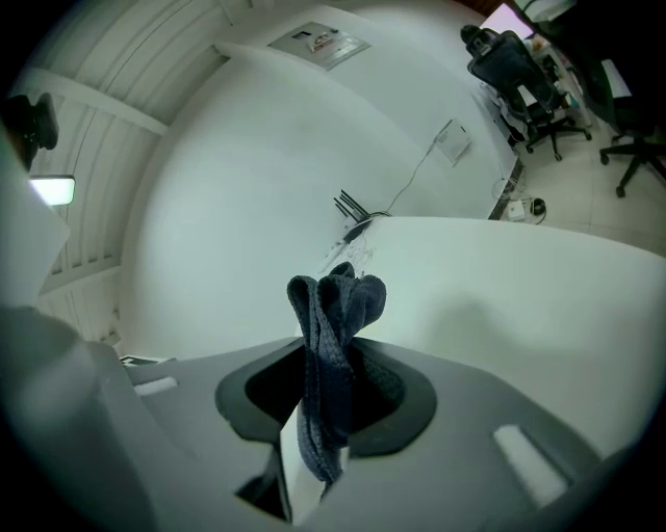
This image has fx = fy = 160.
**Question:** How far from the camera would you say the spot at column 244, row 234 is, in centimetres? Digits only.
**Answer:** 103

**Question:** Which would the camera see as farther away: the spot at column 196, row 179 or the spot at column 218, row 347?
**Answer:** spot at column 218, row 347

**Question:** Estimate depth: the spot at column 230, row 304. (in centimetres) Digits only.
**Answer:** 116

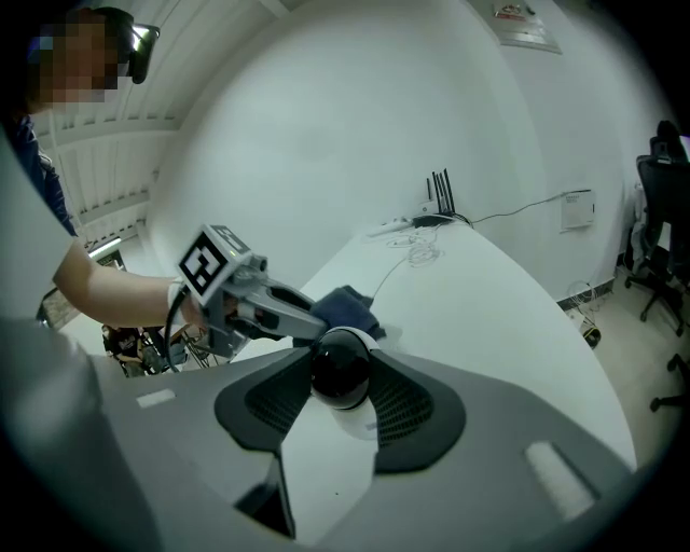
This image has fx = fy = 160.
**Question:** How far from the camera would you say the spot at column 485, row 198 is, in centimetres? Digits only.
**Answer:** 67

**Question:** Which would the camera see as farther away: the spot at column 194, row 261 or the spot at column 423, row 347?
**Answer:** spot at column 423, row 347

**Question:** Estimate depth: the spot at column 248, row 203. (in centimetres) Digits only.
**Answer:** 119

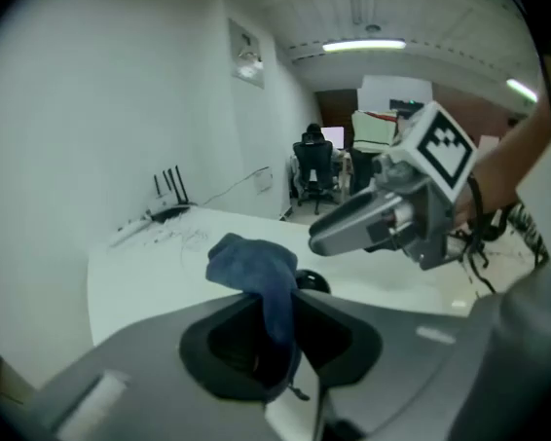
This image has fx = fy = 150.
**Question:** How far from the camera would you say the spot at column 236, row 92 is, in centimetres? Digits only.
**Answer:** 86

**Question:** Which would the camera see as farther away: the spot at column 386, row 216 or the spot at column 138, row 183?
**Answer:** spot at column 138, row 183

**Question:** Estimate depth: the spot at column 270, row 274. (in centimetres) Digits only.
**Answer:** 10

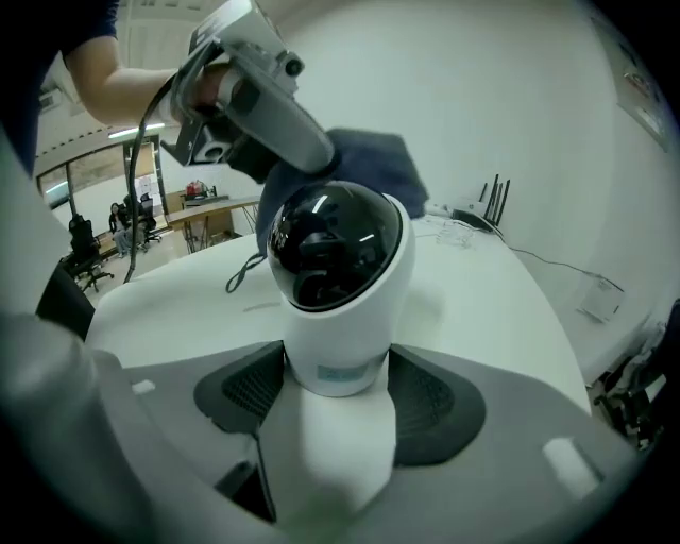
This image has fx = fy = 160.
**Question:** How far from the camera would you say the spot at column 276, row 244 is, in centimetres? Digits only.
**Answer:** 6

**Question:** Which would the camera see as farther away: the spot at column 384, row 406 or the spot at column 468, row 346?
**Answer:** spot at column 468, row 346

**Question:** Estimate depth: the spot at column 357, row 337. (in centimetres) Digits only.
**Answer:** 6

